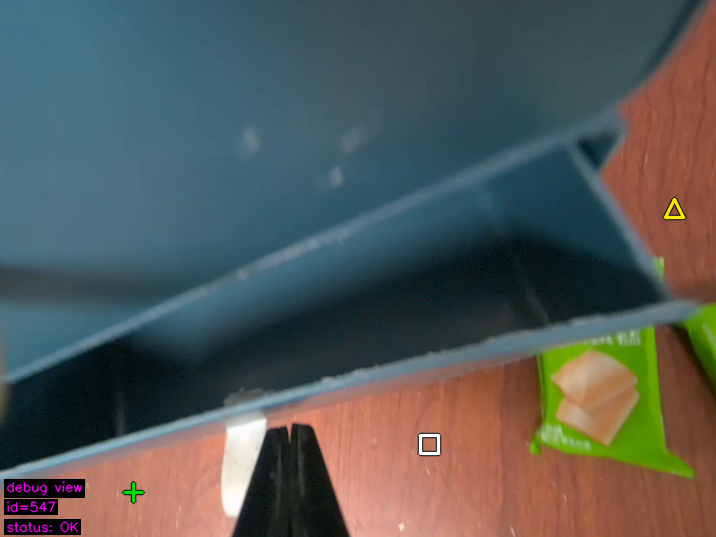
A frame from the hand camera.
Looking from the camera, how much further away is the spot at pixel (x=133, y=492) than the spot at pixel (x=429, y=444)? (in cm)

The spot at pixel (x=133, y=492) is farther by 3.9 centimeters.

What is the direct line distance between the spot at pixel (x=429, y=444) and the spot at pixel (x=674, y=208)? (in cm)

About 15.2 centimeters apart.

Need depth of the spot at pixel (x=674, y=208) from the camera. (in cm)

About 18.9 centimeters.

